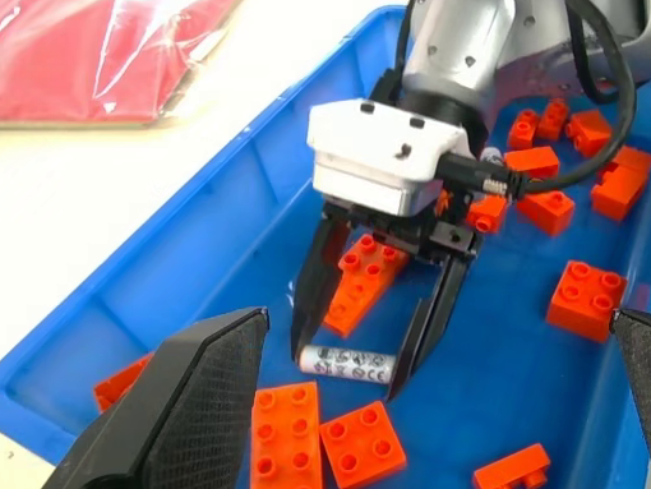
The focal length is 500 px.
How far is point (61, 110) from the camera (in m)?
0.397
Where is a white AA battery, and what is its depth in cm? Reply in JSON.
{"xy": [336, 361], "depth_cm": 23.4}
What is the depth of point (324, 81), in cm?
31.4
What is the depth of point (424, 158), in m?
0.171
